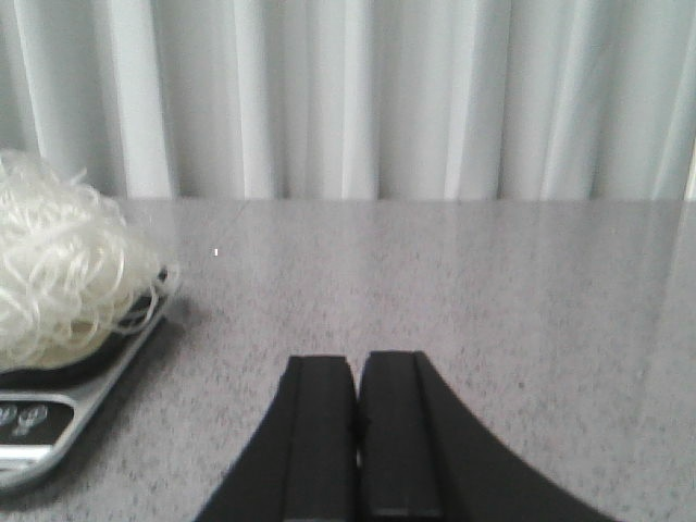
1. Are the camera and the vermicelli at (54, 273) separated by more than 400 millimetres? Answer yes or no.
no
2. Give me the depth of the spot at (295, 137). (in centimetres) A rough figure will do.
73 centimetres
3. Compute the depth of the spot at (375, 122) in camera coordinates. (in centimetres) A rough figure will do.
69 centimetres
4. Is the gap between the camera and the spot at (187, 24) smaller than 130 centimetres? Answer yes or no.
yes
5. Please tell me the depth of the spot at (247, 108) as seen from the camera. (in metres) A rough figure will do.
0.68 metres
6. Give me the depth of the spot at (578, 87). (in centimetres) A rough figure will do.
66 centimetres
